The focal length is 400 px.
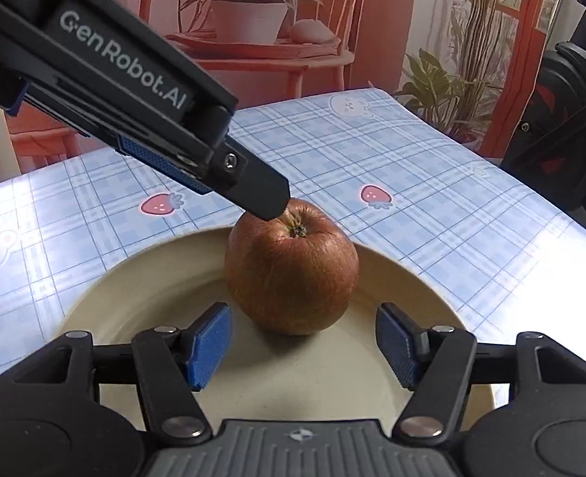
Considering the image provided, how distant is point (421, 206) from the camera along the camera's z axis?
0.299 meters

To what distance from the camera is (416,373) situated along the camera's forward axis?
99mm

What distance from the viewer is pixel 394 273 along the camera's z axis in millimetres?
204

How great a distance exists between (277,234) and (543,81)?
44.18 inches

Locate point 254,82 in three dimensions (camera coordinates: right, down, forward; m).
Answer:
(-0.077, -0.309, 0.770)

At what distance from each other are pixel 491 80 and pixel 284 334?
94.1 cm

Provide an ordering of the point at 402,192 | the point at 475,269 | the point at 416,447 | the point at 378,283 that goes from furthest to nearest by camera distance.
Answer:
the point at 402,192
the point at 475,269
the point at 378,283
the point at 416,447

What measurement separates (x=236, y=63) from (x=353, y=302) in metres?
0.661

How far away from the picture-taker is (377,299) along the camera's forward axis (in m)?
0.204

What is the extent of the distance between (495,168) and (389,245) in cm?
19.0

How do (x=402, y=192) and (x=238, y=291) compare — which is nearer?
(x=238, y=291)

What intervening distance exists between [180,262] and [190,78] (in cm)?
12.1

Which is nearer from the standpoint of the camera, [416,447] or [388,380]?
[416,447]

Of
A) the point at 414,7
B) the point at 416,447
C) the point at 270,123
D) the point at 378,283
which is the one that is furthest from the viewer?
the point at 414,7

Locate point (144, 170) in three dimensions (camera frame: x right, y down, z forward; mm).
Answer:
(-118, -53, 307)

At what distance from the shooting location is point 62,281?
213 millimetres

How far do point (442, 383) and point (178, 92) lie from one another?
3.82 inches

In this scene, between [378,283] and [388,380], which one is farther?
[378,283]

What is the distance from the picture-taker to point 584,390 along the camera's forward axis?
0.204ft

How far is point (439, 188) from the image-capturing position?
1.060 feet

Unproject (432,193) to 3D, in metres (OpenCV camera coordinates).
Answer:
(0.112, -0.036, 0.316)

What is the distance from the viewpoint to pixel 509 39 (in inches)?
31.25

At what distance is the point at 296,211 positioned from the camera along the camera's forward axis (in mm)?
175
